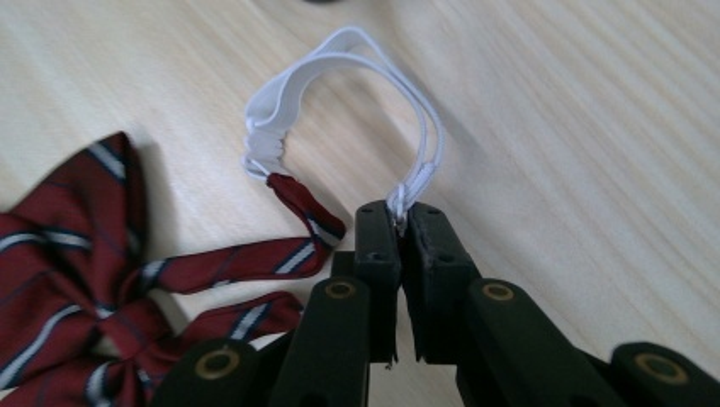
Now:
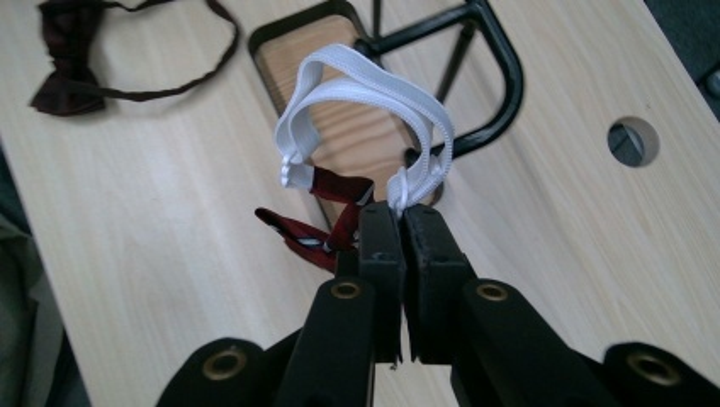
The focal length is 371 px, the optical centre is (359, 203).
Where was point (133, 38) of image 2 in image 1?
out of view
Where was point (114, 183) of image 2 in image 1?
out of view
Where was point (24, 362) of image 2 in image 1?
out of view
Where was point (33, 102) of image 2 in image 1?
out of view
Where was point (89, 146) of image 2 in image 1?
out of view
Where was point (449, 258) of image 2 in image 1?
on the gripper
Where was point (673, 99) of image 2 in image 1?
out of view
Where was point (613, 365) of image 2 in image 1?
on the gripper
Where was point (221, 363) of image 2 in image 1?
on the gripper
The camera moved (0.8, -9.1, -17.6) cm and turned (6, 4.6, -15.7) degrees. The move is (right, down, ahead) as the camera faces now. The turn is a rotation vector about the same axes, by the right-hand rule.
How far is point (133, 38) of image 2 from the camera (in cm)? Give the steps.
In image 1: out of view, so can't triangulate
Estimated depth ≈ 33.6 cm
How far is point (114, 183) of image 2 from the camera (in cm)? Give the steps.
In image 1: out of view, so can't triangulate
Estimated depth ≈ 31.7 cm
